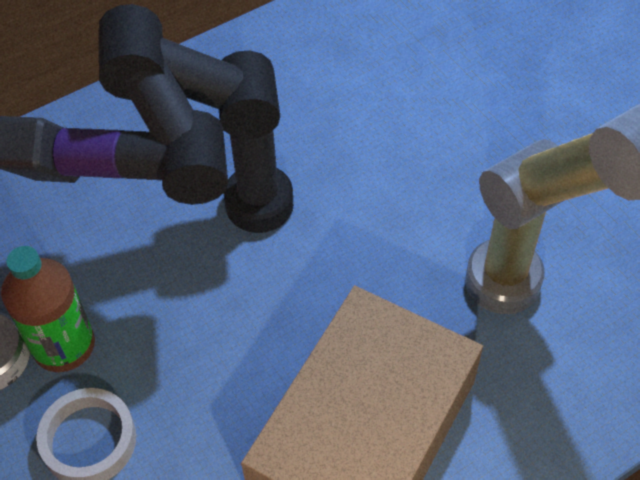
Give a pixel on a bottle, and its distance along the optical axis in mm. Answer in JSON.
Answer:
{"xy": [47, 311], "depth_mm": 984}

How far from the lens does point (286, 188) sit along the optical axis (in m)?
1.17

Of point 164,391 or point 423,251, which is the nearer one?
point 164,391

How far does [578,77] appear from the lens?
130.7 centimetres

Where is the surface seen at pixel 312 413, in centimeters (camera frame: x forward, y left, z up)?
(95.8, 0.7, -16.5)

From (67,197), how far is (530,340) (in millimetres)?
569

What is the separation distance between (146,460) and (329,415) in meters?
0.20

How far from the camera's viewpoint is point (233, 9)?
98.50 inches

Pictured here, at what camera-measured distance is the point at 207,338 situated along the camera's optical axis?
43.34 inches

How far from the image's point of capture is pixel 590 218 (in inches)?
46.53

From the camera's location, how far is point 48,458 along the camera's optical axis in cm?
100.1

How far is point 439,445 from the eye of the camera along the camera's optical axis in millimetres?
1012

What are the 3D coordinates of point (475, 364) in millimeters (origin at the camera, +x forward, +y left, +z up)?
(1002, -155, -124)

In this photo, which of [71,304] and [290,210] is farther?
[290,210]

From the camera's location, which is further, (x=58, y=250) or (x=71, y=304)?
(x=58, y=250)

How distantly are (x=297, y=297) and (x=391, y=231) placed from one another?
140mm

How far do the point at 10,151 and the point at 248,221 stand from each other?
29.8 cm

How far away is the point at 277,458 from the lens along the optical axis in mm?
933
